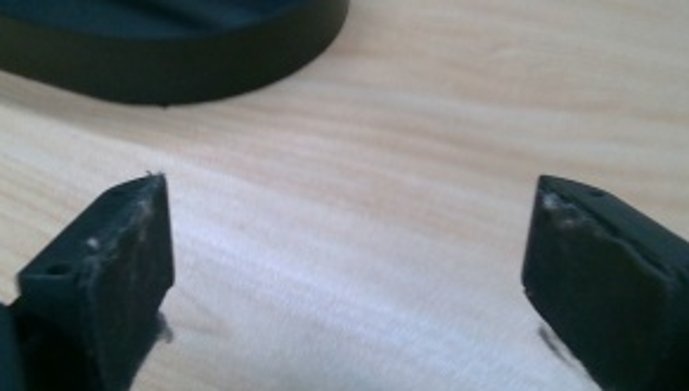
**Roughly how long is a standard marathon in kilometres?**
A standard marathon is about 42.2 kilometres long.

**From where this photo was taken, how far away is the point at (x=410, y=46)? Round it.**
around 0.22 m

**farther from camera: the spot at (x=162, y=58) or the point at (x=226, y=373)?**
the spot at (x=162, y=58)

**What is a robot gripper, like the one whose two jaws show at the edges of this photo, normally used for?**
It is normally used for grasping, holding and moving objects.

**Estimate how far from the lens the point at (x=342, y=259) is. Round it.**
around 0.15 m

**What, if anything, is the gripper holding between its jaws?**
The gripper is not holding anything between its jaws.

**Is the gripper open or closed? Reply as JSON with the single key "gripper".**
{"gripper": "open"}

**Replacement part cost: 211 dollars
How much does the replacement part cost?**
211 dollars

